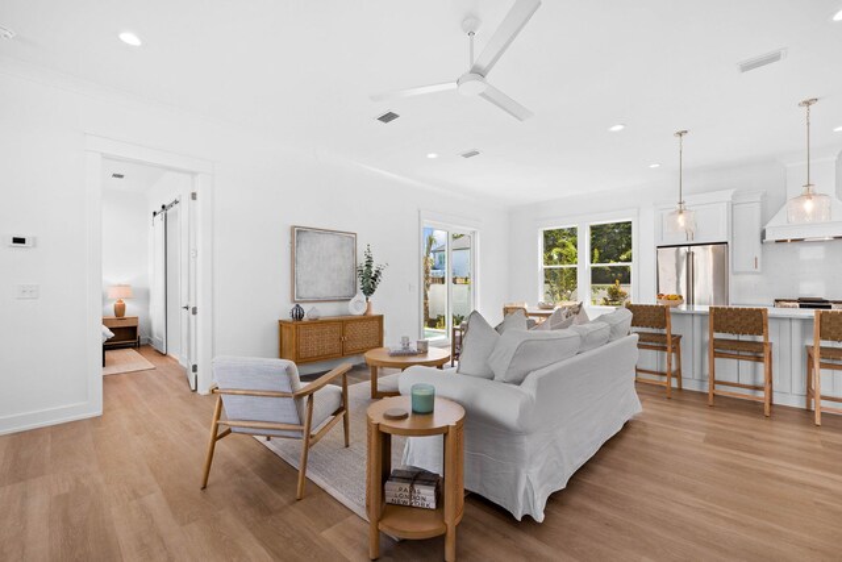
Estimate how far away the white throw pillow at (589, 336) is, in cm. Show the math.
Opposite edges: (568, 328), (610, 334)
Physical size ≈ 29.3 cm
Size in the image = √((610 - 568)² + (334 - 328)²) = 42 px
Focal length ≈ 400 px
Distance from the camera = focal length × physical size / size in the image = 400 × 29.3 / 42 = 279.0 cm
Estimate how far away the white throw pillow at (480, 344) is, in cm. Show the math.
Opposite edges: (478, 312), (468, 376)
Physical size ≈ 36.9 cm
Size in the image = √((478 - 468)² + (376 - 312)²) = 65 px
Distance from the camera = focal length × physical size / size in the image = 400 × 36.9 / 65 = 227.1 cm
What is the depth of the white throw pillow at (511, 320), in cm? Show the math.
Opposite edges: (494, 328), (528, 321)
Physical size ≈ 21.5 cm
Size in the image = √((528 - 494)² + (328 - 321)²) = 35 px
Distance from the camera = focal length × physical size / size in the image = 400 × 21.5 / 35 = 245.7 cm
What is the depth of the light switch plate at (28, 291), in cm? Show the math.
Opposite edges: (14, 292), (39, 292)
Physical size ≈ 20.0 cm
Size in the image = 39 - 14 = 25 px
Distance from the camera = focal length × physical size / size in the image = 400 × 20.0 / 25 = 320.0 cm
